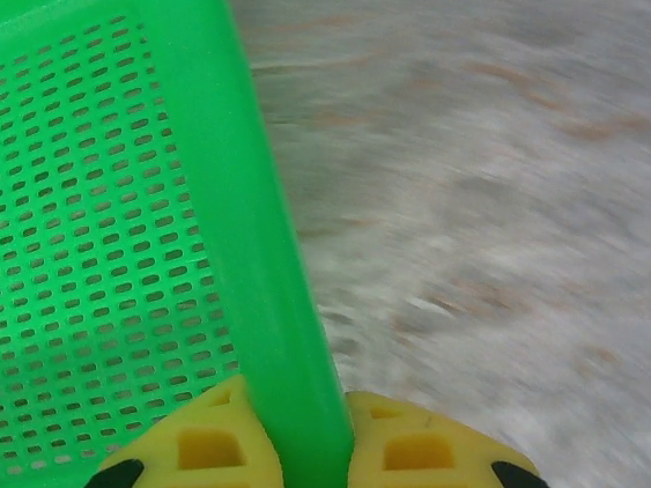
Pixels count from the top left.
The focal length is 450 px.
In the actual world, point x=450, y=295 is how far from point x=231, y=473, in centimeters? 13.7 cm
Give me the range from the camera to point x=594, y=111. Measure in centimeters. 17.8 cm
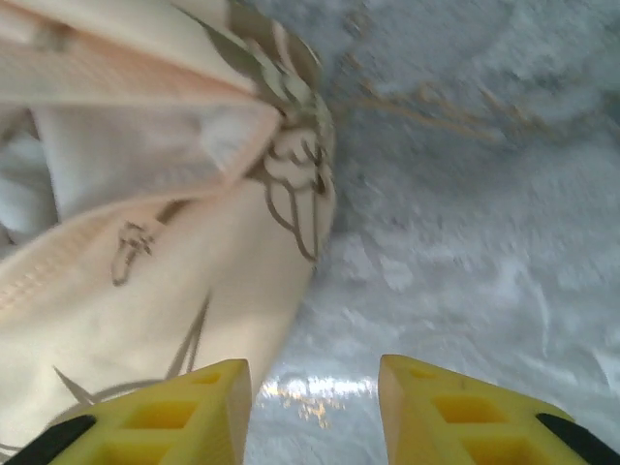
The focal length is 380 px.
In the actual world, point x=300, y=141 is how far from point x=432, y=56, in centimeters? 7.0 cm
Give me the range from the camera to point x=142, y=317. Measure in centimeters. 11.6 cm
